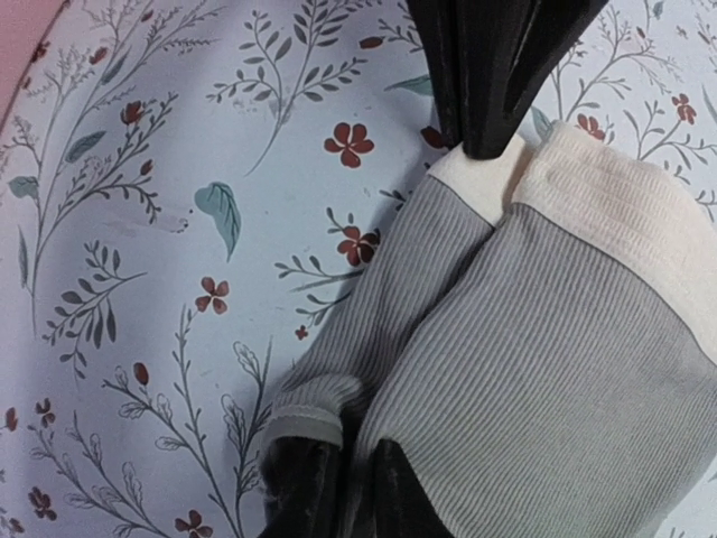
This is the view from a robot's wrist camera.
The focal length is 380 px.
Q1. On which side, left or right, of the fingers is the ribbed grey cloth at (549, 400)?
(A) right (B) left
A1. A

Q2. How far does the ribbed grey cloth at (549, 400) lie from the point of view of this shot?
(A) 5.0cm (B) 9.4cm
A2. B

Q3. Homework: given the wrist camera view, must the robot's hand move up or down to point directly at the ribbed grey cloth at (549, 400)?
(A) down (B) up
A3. B

